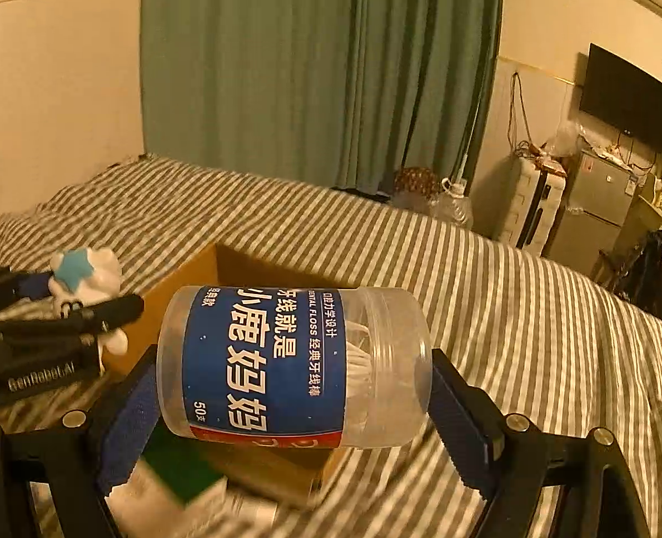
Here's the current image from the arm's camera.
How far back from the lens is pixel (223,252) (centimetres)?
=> 37.3 centimetres, roughly.
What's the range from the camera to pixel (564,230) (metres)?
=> Around 1.552 metres.
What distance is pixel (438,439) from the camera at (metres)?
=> Roughly 0.295 metres from the viewpoint.
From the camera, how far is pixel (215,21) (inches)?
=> 34.8 inches or so.
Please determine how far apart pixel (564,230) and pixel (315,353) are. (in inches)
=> Around 76.9 inches, point to point.
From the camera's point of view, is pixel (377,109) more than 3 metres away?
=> no
